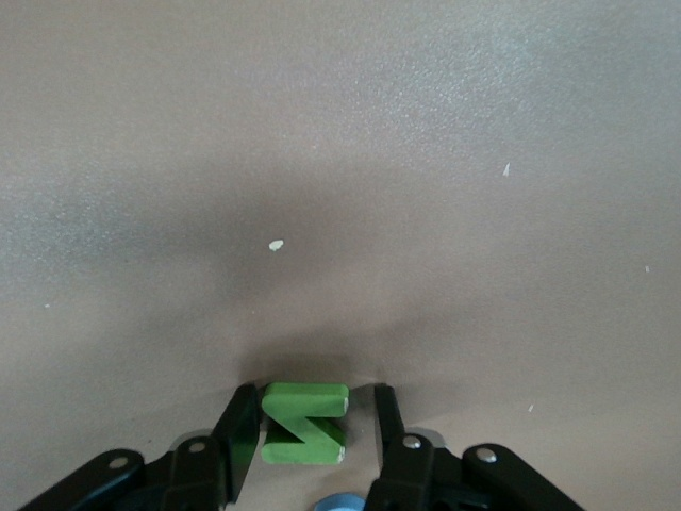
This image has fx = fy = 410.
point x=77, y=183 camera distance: 13.2 centimeters
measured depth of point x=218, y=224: 13.7 centimeters
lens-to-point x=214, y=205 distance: 13.6 centimeters
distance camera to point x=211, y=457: 11.0 centimeters
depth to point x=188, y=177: 13.3 centimeters
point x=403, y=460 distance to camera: 10.7 centimeters
